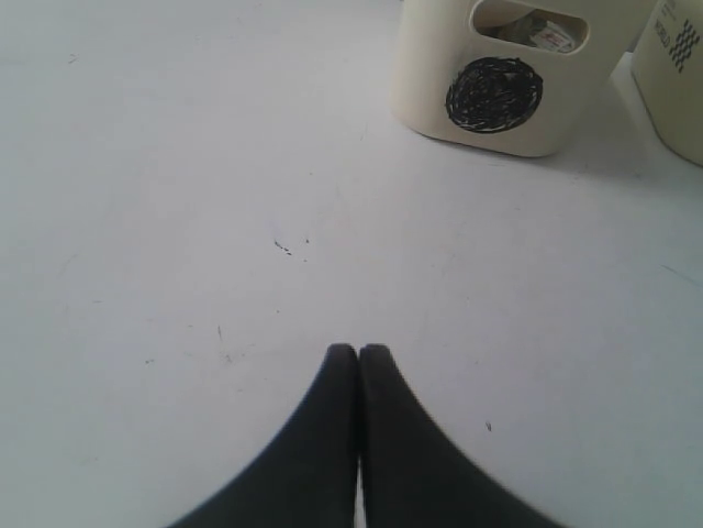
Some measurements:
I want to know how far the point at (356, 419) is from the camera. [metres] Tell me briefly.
The distance between the lens and the point at (356, 419) is 0.093 m.
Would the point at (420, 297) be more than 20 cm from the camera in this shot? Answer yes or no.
Yes.
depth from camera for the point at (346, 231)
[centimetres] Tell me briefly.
From the viewpoint of this photo, the point at (346, 231) is 32.9 cm away.
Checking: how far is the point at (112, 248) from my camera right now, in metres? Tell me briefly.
The point at (112, 248) lies at roughly 0.284 m from the camera.
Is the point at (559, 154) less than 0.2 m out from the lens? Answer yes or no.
No.
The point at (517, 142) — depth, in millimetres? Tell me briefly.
The range from the camera to the point at (517, 142) is 407 mm.
